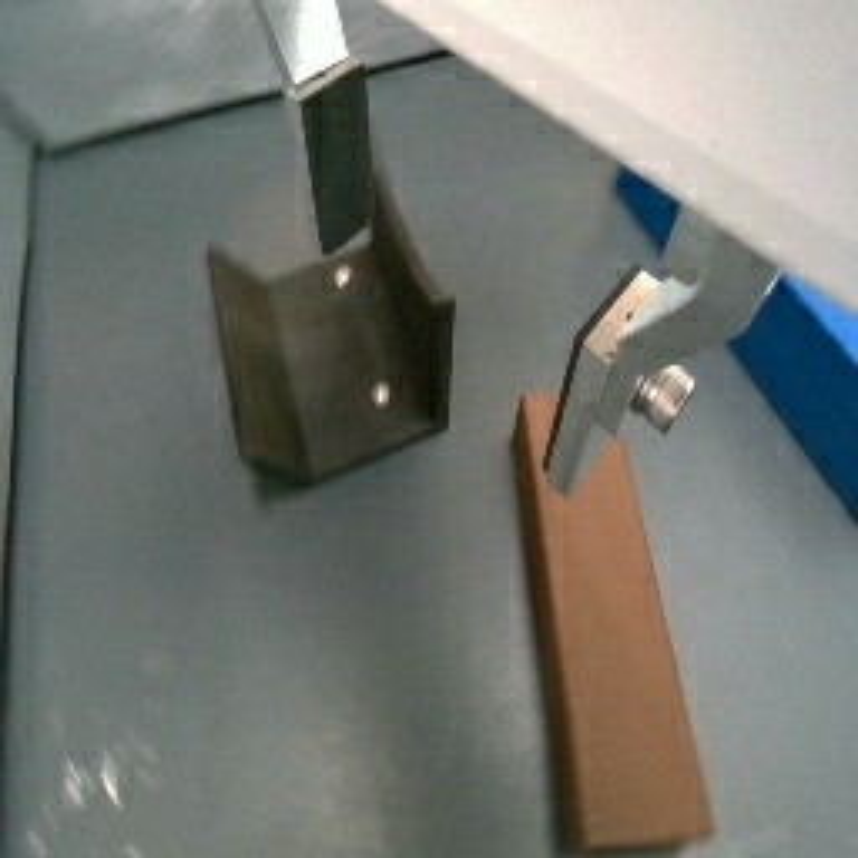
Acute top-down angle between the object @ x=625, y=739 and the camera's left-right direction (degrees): 87 degrees
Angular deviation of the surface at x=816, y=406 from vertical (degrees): 1 degree
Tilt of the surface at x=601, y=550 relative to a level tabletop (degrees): 0 degrees
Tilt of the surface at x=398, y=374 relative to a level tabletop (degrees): 0 degrees
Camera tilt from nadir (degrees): 35 degrees
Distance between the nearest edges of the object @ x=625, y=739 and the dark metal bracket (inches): 1.4 inches
